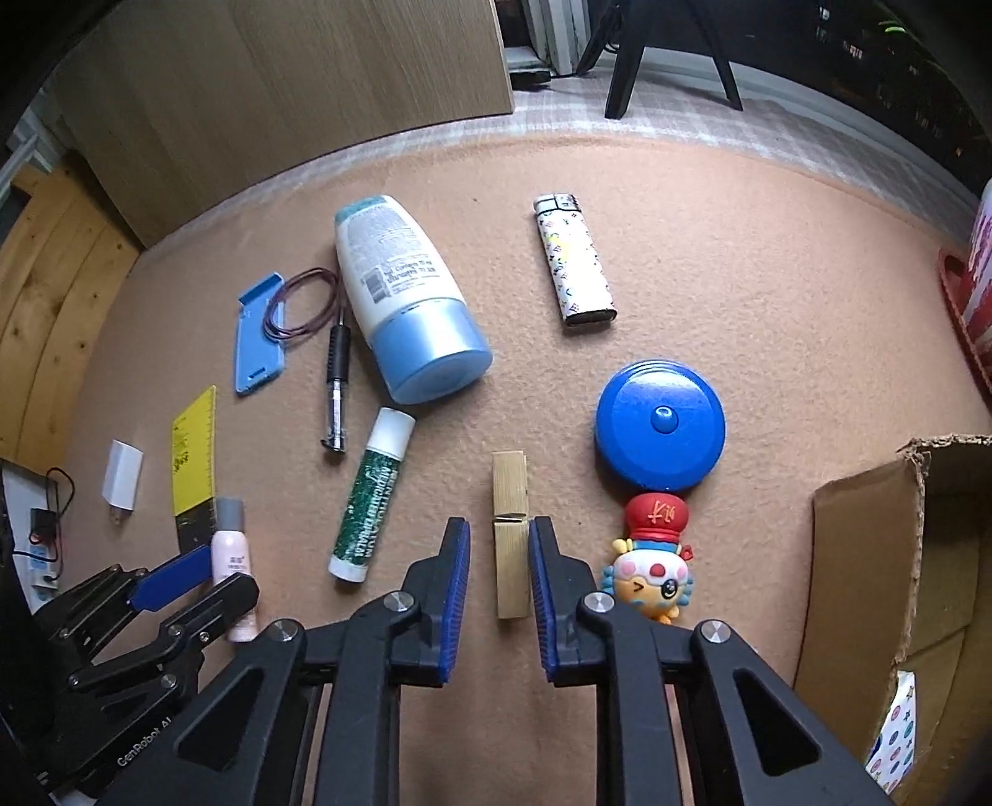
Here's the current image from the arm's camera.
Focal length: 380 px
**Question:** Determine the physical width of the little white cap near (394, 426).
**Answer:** 1.5 cm.

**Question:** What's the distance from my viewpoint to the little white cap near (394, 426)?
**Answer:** 14.5 cm.

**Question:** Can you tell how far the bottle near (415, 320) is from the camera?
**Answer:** 13.9 cm.

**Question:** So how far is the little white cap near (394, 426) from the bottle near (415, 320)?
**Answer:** 4.2 cm.

